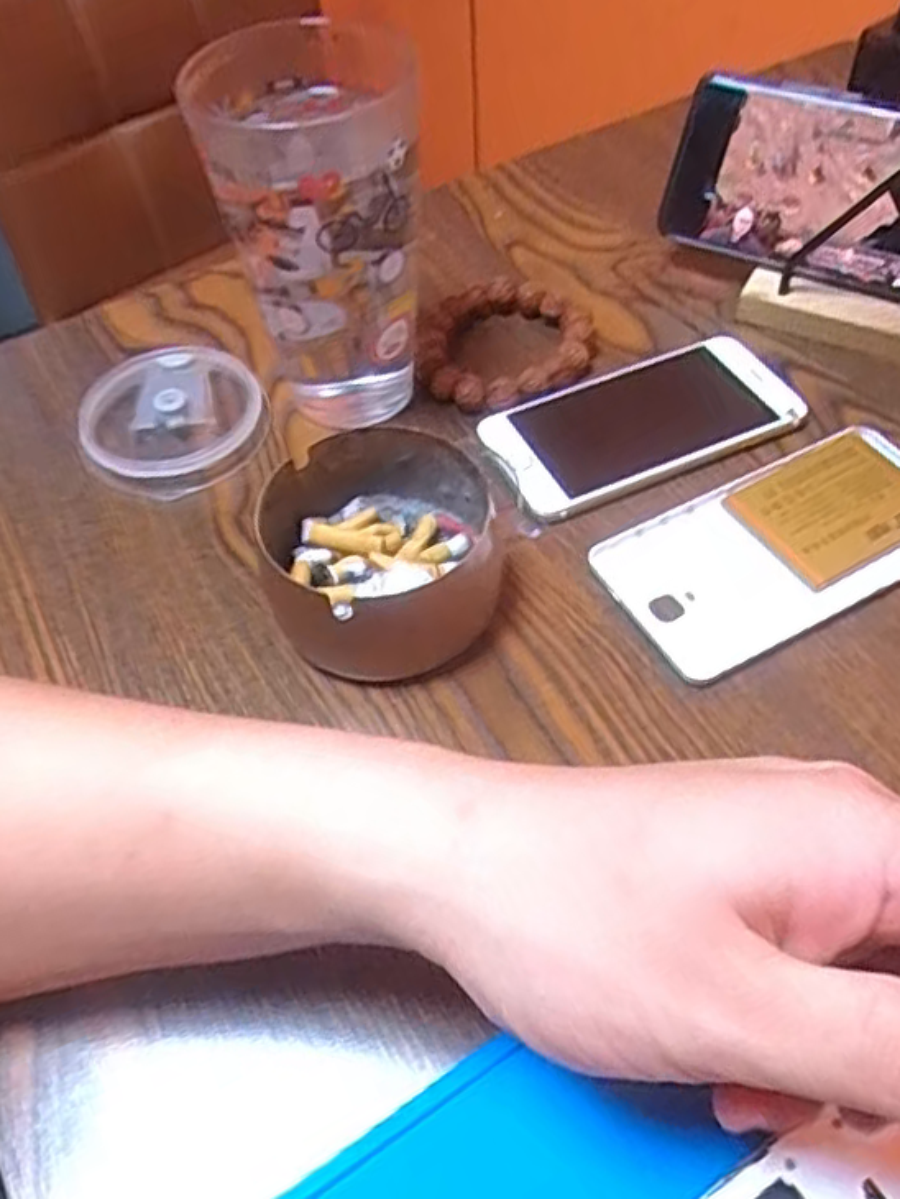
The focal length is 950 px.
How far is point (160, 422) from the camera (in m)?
0.418
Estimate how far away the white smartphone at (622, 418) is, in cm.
41.2
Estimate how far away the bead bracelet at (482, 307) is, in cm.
44.8
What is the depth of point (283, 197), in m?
0.360
